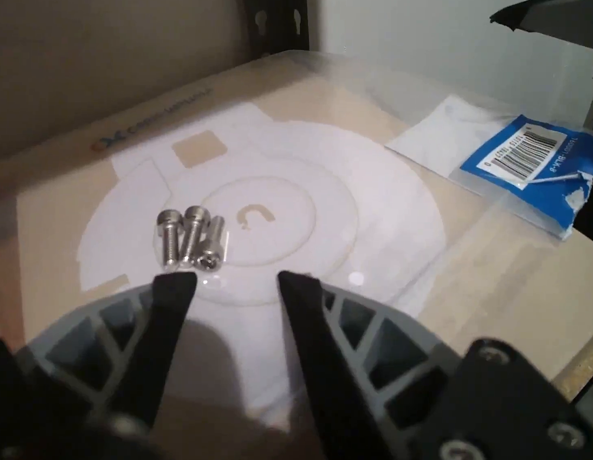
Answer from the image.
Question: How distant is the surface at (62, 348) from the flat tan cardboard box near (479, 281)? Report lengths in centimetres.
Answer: approximately 11.7 centimetres

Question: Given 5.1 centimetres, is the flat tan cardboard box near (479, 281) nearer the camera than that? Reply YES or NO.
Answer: NO

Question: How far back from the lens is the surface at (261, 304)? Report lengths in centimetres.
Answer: approximately 12.4 centimetres

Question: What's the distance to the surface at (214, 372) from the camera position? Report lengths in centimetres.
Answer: approximately 11.0 centimetres

